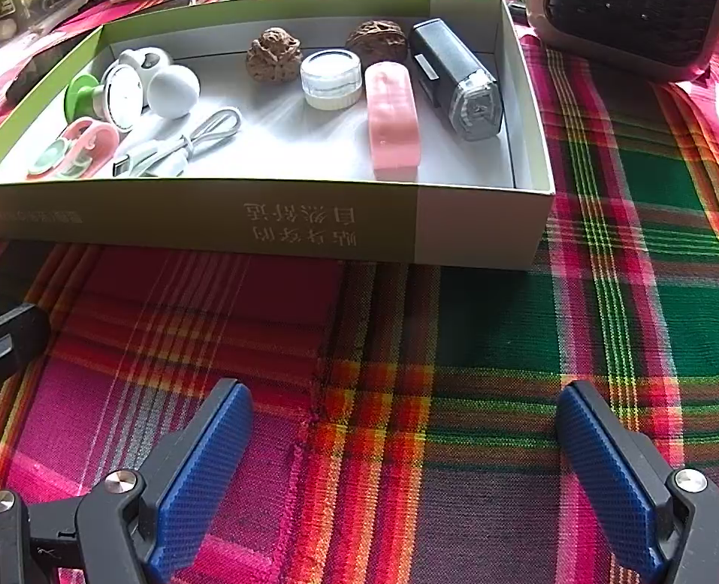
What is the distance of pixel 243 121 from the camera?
194mm

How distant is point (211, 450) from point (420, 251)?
8.2 cm

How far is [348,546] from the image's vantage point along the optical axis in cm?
10.1

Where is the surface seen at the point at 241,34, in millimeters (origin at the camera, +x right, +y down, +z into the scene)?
(-68, -141, 222)

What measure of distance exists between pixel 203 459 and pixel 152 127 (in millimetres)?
176

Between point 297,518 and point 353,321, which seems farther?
point 353,321

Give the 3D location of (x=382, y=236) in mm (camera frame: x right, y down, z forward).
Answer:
(7, -16, 134)

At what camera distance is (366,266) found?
146 mm

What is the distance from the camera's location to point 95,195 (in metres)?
0.134

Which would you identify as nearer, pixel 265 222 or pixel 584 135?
pixel 265 222

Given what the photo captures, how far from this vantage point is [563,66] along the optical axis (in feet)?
0.700

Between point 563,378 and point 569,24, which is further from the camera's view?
point 569,24

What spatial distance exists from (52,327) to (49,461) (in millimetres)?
50

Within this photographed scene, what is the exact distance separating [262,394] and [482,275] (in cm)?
7.5

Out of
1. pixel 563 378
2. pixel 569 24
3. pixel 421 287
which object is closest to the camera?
pixel 563 378

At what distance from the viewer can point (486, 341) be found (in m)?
0.128

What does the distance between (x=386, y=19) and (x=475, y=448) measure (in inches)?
8.04

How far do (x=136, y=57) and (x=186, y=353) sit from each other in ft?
0.558

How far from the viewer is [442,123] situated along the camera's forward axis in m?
0.182

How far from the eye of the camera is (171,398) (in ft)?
0.412

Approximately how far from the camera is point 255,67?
0.192 meters

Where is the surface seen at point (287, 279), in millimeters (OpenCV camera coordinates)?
(-23, -4, 146)

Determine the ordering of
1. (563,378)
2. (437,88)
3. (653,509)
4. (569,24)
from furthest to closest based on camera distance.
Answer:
(569,24) > (437,88) > (563,378) > (653,509)
